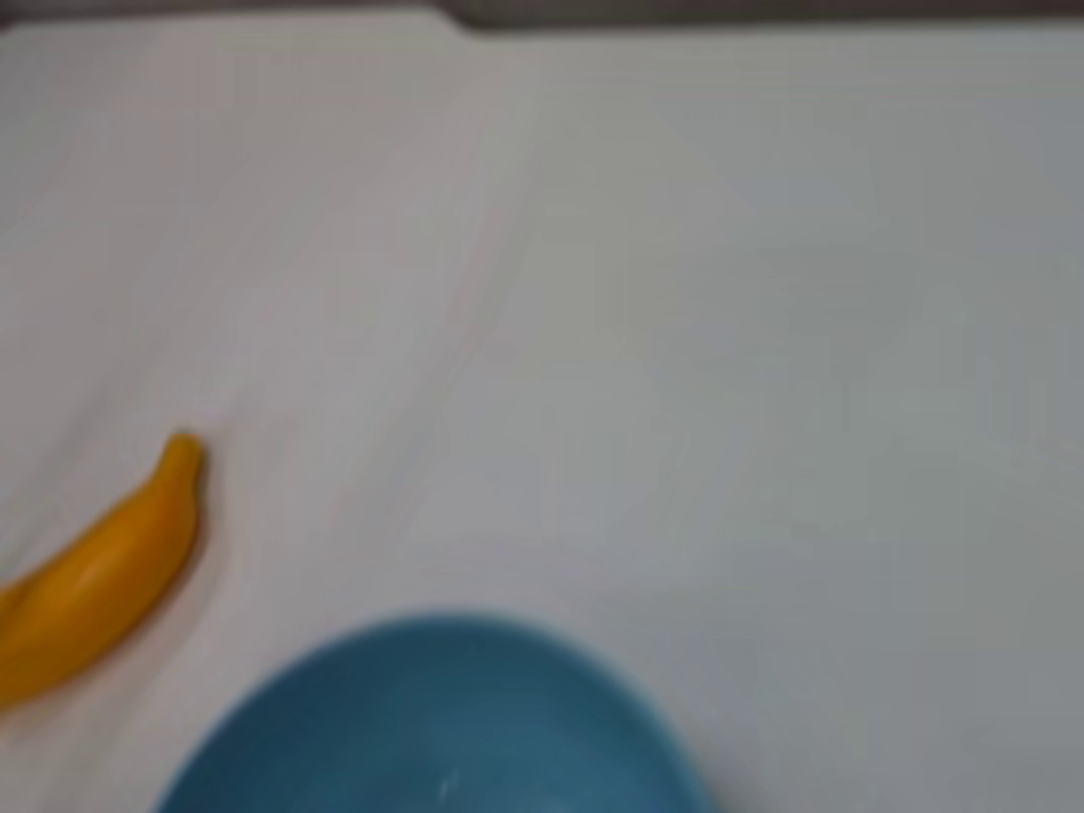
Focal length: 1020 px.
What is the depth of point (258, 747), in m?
0.266
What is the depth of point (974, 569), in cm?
28.2
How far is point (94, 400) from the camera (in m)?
0.455
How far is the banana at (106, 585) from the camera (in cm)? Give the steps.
Real size ≈ 3.6 cm
Opposite edges: (71, 546), (140, 622)
Apparent size = √((140 − 71)² + (622 − 546)²) = 103 px
Depth = focal length × real size / apparent size = 1020 × 3.6 / 103 = 35.7 cm
